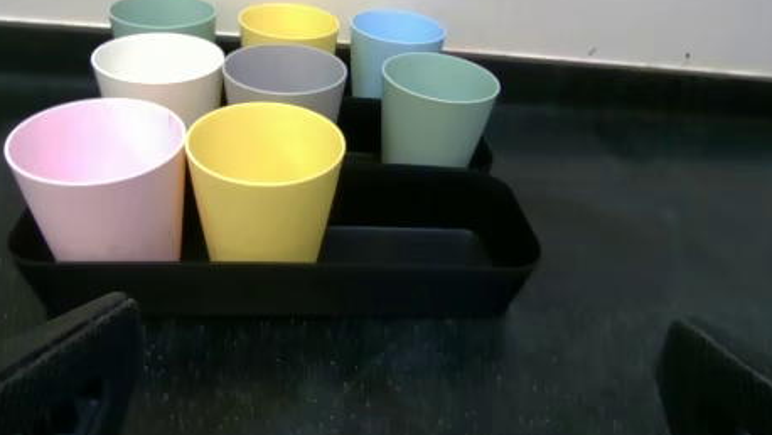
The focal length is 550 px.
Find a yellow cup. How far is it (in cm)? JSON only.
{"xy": [267, 147], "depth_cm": 29.0}
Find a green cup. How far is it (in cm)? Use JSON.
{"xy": [445, 103], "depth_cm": 31.7}
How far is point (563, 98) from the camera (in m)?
0.521
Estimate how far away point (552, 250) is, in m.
0.351
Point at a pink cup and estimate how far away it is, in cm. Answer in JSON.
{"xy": [93, 152], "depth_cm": 26.8}
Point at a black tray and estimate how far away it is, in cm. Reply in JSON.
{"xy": [430, 252], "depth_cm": 33.1}
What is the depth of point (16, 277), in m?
0.285
